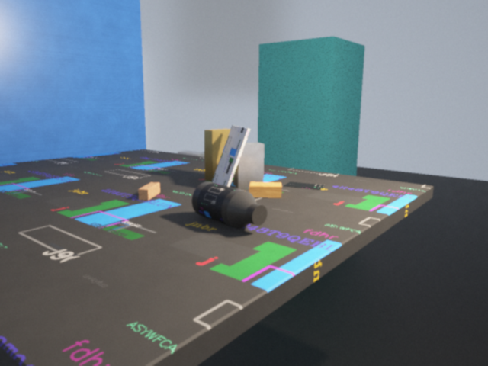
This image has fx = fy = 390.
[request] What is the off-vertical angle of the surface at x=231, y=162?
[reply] 20°.
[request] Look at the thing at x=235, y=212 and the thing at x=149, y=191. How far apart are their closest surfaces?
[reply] 6.1 in.
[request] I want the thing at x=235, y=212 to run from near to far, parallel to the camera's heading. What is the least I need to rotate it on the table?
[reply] 42°.
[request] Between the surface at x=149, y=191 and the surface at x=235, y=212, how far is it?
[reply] 10.2 in.
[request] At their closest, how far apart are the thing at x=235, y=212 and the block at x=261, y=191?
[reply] 4.8 in.
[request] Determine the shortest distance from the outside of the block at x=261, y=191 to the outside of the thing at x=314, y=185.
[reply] 2.9 in.
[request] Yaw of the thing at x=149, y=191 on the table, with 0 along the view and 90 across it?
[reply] 8°.
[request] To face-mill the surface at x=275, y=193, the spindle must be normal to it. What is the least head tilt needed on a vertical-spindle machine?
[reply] 90°.
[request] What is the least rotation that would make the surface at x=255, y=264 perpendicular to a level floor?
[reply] 90°.
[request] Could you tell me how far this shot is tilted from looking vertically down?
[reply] 78°.
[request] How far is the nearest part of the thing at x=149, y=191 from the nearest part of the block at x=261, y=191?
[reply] 7.4 in.
